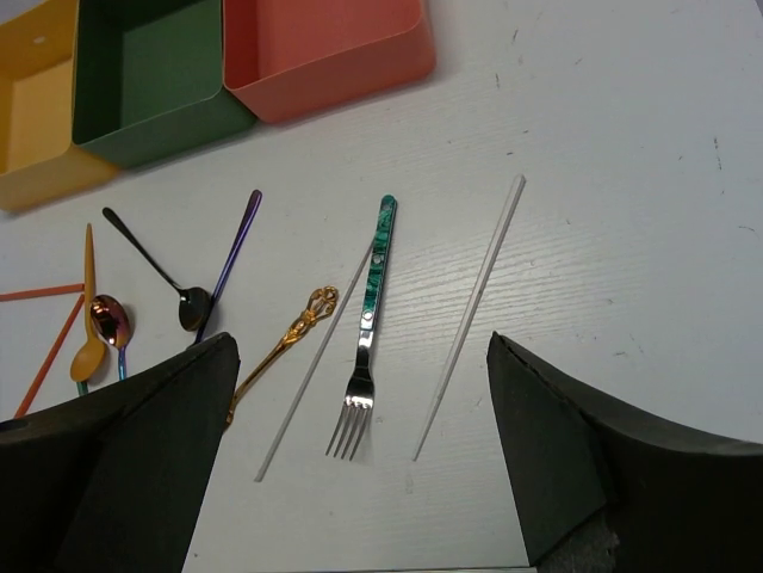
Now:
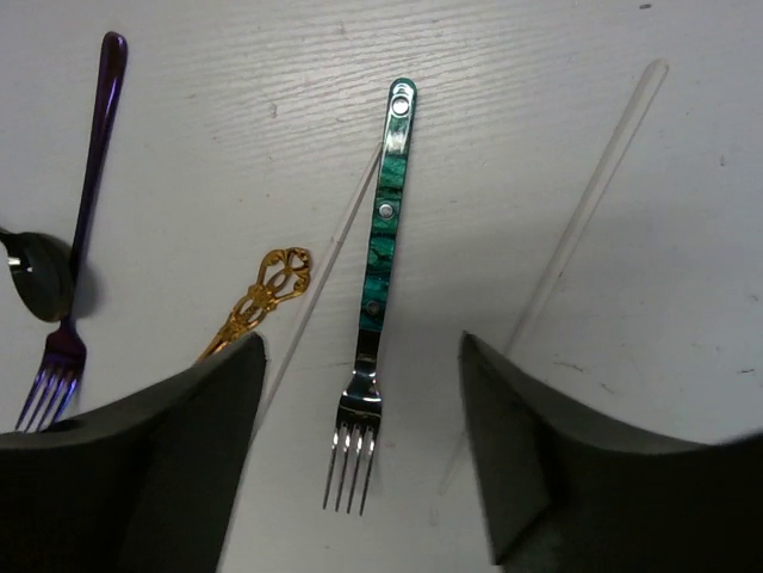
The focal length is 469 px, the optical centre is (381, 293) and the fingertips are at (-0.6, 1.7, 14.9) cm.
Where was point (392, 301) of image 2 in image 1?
[380, 318]
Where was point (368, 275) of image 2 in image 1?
[366, 297]
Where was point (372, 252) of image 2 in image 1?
[368, 283]
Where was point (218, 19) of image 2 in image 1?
[304, 181]
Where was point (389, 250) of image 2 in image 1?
[377, 281]
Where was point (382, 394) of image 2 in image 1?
[374, 381]
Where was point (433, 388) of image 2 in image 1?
[407, 377]
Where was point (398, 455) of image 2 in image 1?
[385, 427]
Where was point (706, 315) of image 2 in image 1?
[581, 315]
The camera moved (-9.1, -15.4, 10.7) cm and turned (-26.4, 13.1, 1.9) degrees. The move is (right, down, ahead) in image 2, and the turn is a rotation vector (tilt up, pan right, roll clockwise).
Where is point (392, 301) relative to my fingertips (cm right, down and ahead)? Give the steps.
Match in image 1: (380, 318)
Lens distortion: small
Without the rotation = (380, 318) rotated by (26.4, -13.1, -1.9) degrees = (261, 89)
Disparity in y = 89 − 301 = -212 px
Pixels from centre = 89 − 293 = -204 px
Depth = (focal length × move down − pixels from centre × move ahead) / disparity = (469 × (-15.4) − (-204) × 10.7) / (-212) = (-7222.6 − (-2182.8)) / (-212) = -5039.8 / (-212) = 23.8 cm
Right of the camera = (x − centre x) × depth / focal length = (392 − 381) × 23.8 / 469 = 0.6 cm
Down from the camera = (y − centre y) × depth / focal length = (301 − 293) × 23.8 / 469 = 0.4 cm
From the fingertips = (right, down, depth) − fingertips = (0.6, 0.4, 23.8) − (-0.6, 1.7, 14.9) = (1.2, -1.3, 8.9) cm
Between the fingers? no
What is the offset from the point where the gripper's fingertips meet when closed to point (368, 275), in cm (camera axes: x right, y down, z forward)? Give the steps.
Match in image 1: (366, 297)
Lens distortion: small
Without the rotation = (366, 297) rotated by (26.4, -13.1, -1.9) degrees = (242, 62)
Disparity in y = 62 − 275 = -213 px
Pixels from centre = 62 − 293 = -231 px
Depth = (focal length × move down − pixels from centre × move ahead) / disparity = (469 × (-15.4) − (-231) × 10.7) / (-213) = (-7222.6 − (-2471.7)) / (-213) = -4750.9 / (-213) = 22.3 cm
Right of the camera = (x − centre x) × depth / focal length = (368 − 381) × 22.3 / 469 = -0.6 cm
Down from the camera = (y − centre y) × depth / focal length = (275 − 293) × 22.3 / 469 = -0.9 cm
From the fingertips = (right, down, depth) − fingertips = (-0.6, -0.9, 22.3) − (-0.6, 1.7, 14.9) = (0.0, -2.6, 7.4) cm
Between the fingers? no
